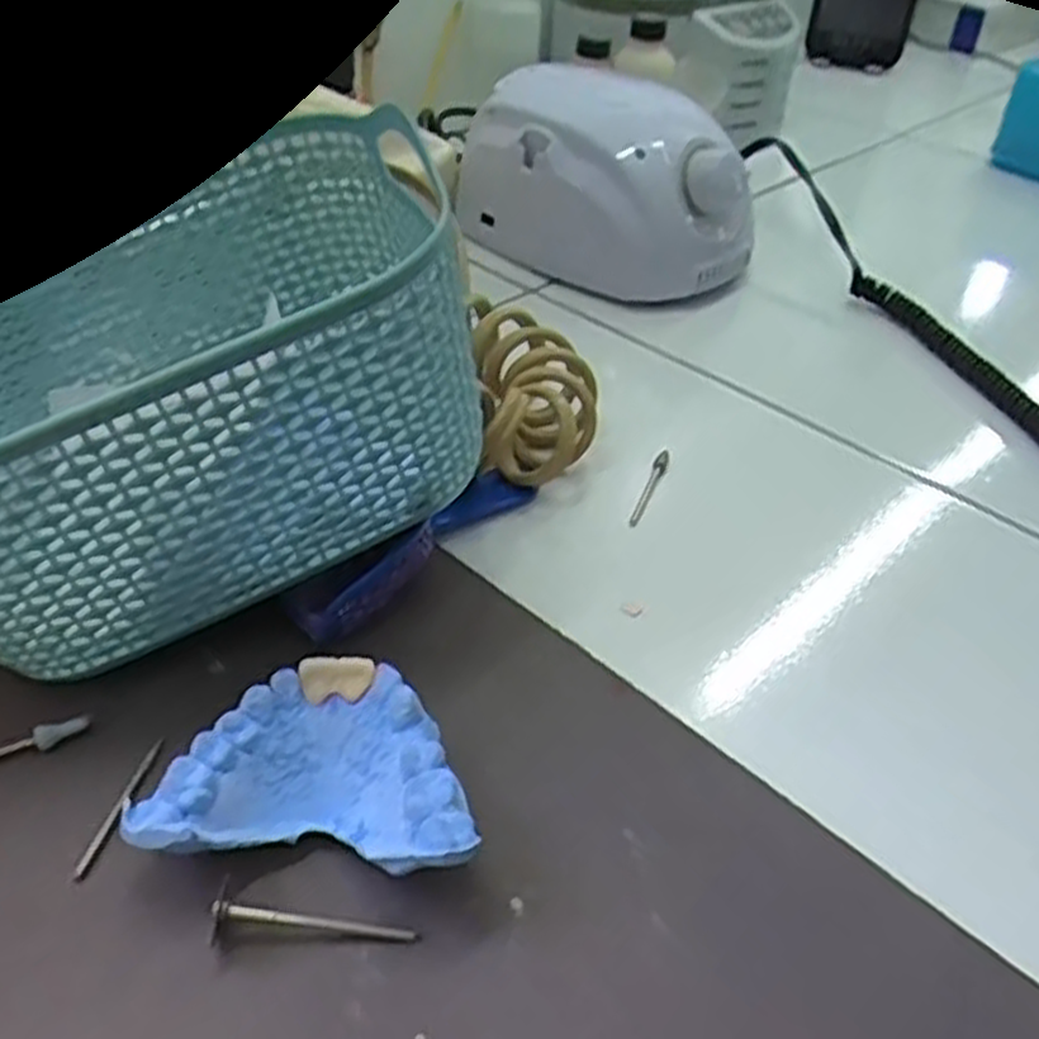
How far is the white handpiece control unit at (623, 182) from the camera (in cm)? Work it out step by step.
Endpoints: (456, 198), (752, 196)
True span ≈ 15.0 cm
Span in pixels = sqrt((752 - 456)^2 + (198 - 196)^2) = 296 px
Focal length ≈ 960 px
Depth = focal length * true span / span in pixels = 960 * 15.0 / 296 = 48.6 cm
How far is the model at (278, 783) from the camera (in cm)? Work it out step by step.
Endpoints: (127, 810), (479, 844)
True span ≈ 8.5 cm
Span in pixels = sqrt((479 - 127)^2 + (844 - 810)^2) = 354 px
Depth = focal length * true span / span in pixels = 960 * 8.5 / 354 = 23.1 cm
